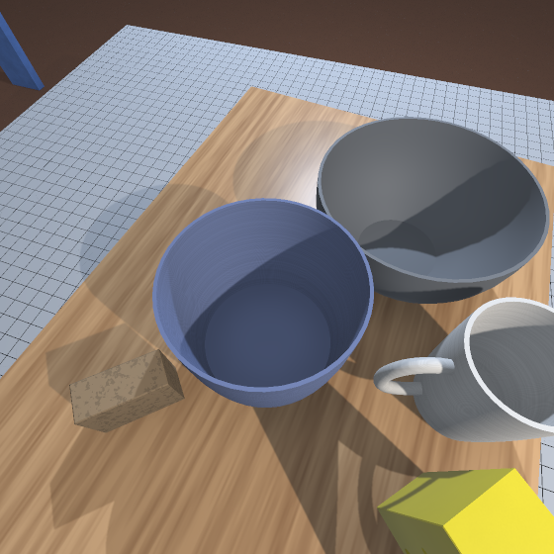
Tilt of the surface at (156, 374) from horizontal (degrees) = 0
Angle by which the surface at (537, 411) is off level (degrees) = 87
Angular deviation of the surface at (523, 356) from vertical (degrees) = 2
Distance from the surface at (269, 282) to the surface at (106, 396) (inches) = 6.6
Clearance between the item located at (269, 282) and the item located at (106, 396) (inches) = 0.7
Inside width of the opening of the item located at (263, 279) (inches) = 5.3
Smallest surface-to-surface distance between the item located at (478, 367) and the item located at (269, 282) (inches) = 0.9
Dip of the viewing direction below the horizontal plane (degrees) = 59
